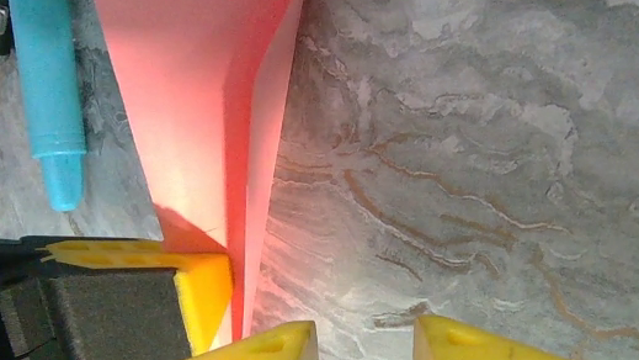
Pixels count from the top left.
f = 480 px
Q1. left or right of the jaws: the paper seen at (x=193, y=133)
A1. Left

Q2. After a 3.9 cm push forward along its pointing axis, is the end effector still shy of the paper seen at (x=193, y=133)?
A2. Yes

